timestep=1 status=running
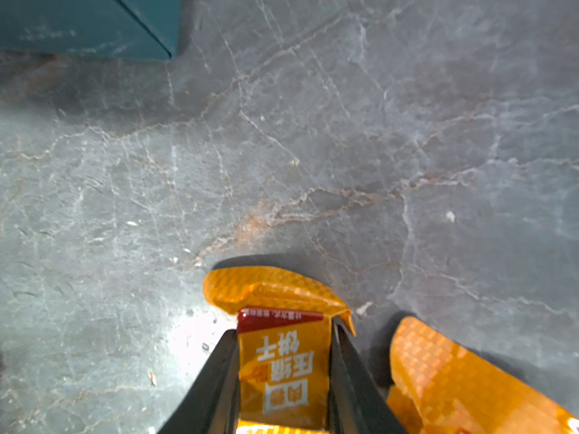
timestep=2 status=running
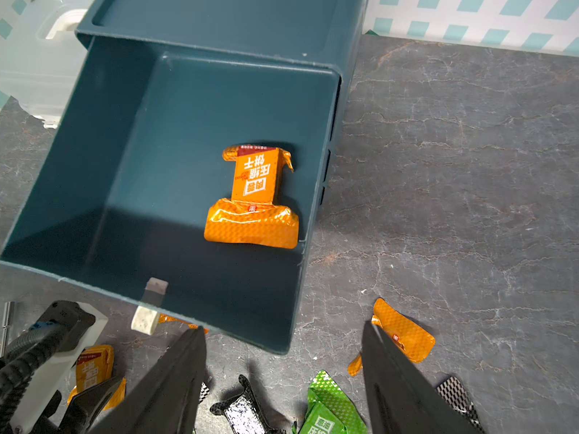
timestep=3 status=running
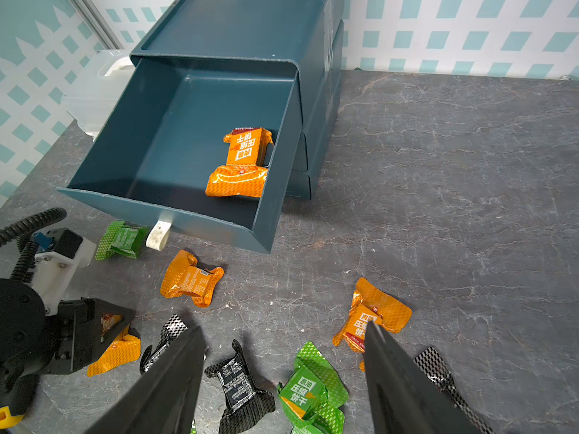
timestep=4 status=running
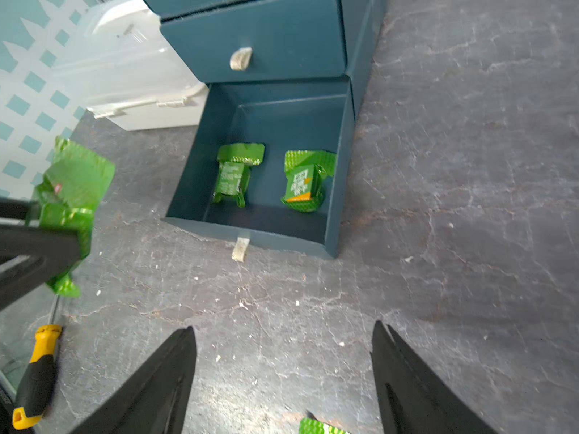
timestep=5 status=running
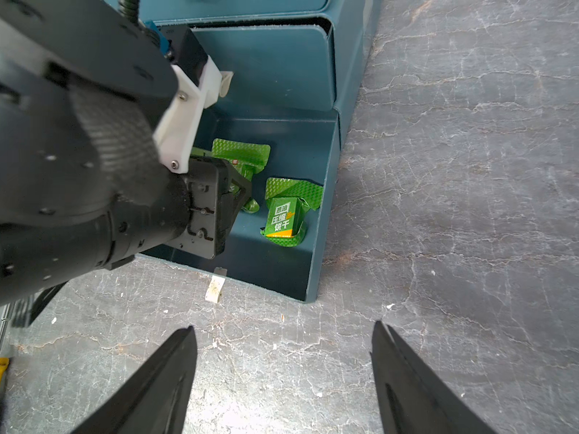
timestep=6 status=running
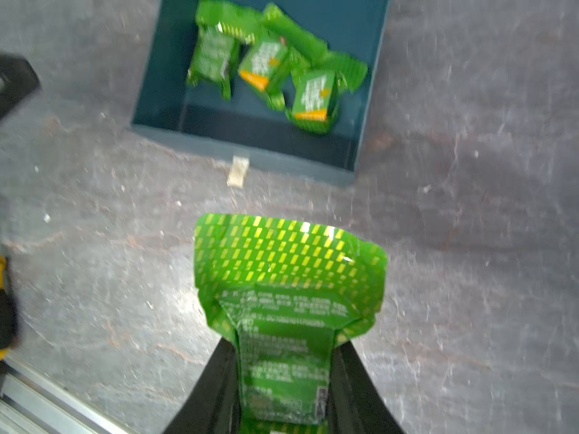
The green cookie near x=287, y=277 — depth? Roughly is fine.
83 mm

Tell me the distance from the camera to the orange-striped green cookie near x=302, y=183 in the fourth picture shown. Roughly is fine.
267 mm

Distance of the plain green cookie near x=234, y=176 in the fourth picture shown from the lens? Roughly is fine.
310 mm

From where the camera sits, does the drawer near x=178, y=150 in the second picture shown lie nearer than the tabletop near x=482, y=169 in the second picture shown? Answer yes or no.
Yes

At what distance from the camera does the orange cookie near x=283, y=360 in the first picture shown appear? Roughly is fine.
80 mm

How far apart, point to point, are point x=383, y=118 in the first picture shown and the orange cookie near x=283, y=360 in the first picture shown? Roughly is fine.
89 mm

